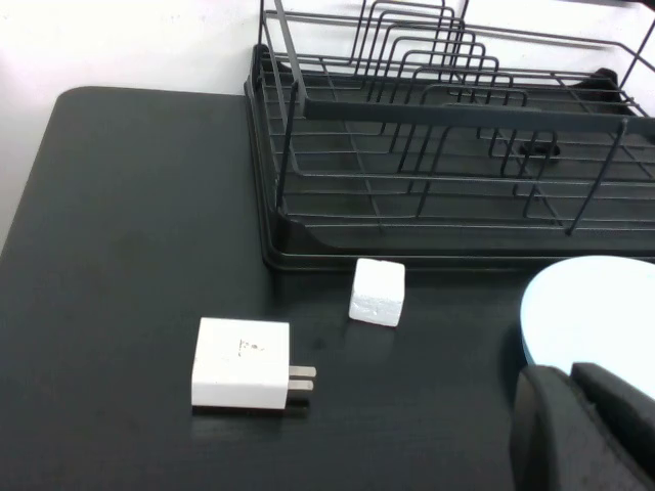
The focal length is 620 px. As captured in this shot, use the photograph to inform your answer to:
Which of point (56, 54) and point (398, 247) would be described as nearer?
point (398, 247)

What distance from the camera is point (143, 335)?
0.414 m

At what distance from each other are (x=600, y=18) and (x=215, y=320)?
0.613 metres

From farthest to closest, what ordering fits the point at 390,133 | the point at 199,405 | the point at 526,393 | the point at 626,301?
the point at 390,133, the point at 626,301, the point at 199,405, the point at 526,393

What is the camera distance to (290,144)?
470 millimetres

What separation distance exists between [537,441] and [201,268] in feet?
1.308

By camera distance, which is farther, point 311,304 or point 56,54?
point 56,54

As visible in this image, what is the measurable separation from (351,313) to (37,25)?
48.6 cm

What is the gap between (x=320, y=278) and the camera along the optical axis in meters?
0.480

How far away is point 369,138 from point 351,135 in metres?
0.022

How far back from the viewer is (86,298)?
43.4 centimetres

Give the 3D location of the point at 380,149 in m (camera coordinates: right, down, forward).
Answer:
(0.057, -0.106, 0.627)

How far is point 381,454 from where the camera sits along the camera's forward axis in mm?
364

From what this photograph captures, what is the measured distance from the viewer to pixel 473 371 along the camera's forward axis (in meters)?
0.422

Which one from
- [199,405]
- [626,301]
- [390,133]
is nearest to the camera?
[199,405]

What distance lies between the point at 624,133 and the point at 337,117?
0.719 feet

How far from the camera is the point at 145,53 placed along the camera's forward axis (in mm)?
707

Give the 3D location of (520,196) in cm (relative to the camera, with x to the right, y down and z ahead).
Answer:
(18.4, -5.3, 58.1)

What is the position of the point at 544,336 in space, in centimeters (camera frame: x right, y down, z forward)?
(16.0, 6.0, 45.2)

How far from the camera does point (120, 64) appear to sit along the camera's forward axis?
0.710 metres

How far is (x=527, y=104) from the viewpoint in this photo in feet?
2.419

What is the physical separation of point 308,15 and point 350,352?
0.442 metres

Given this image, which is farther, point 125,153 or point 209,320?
point 125,153
